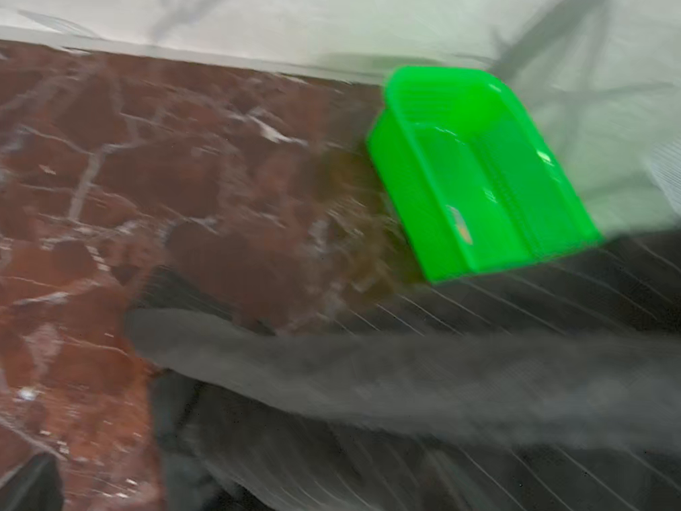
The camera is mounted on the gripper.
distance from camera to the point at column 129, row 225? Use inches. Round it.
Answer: 17 inches.
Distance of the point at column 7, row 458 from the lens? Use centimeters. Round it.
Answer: 31 centimeters.
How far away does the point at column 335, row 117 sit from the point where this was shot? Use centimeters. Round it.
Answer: 66 centimeters.
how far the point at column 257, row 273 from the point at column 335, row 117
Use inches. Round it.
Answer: 11 inches.
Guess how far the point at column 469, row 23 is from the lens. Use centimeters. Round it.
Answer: 76 centimeters.
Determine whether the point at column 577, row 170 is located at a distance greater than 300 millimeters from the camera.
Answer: Yes.
